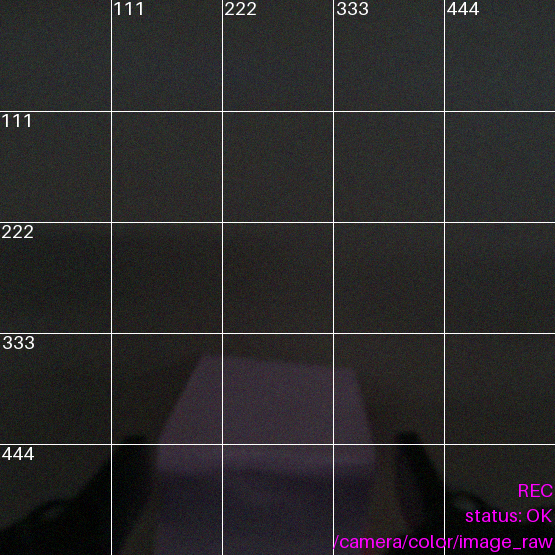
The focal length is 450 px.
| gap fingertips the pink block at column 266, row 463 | 1.7 inches. |
